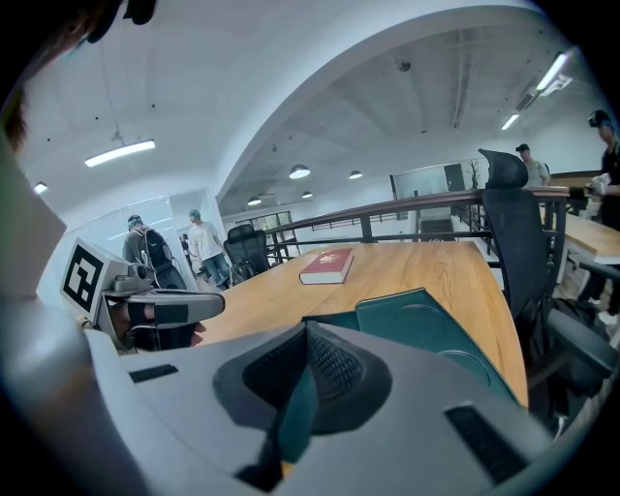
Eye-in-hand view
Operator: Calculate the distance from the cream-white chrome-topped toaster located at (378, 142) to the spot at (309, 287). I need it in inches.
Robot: The camera can't see the cream-white chrome-topped toaster from here.
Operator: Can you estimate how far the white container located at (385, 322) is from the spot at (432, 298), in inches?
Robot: I can't see the white container here.
